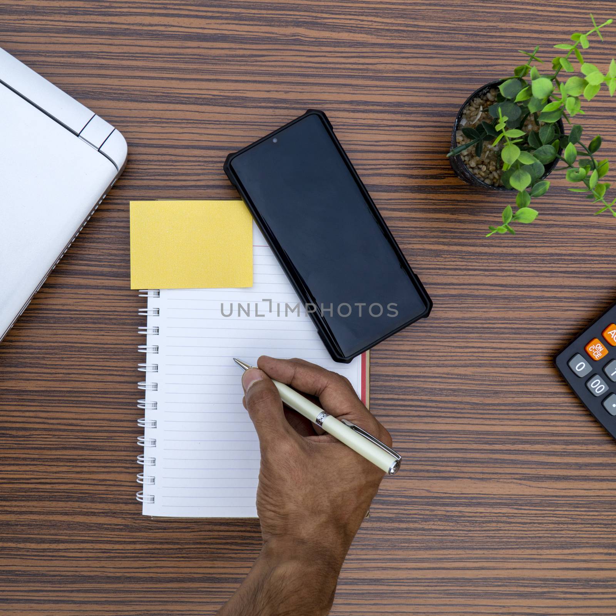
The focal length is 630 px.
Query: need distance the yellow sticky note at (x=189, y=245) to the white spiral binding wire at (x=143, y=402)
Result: approximately 11.7 centimeters
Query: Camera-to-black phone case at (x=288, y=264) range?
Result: approximately 44.8 centimeters
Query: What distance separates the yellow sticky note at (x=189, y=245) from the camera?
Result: approximately 45.0 centimeters
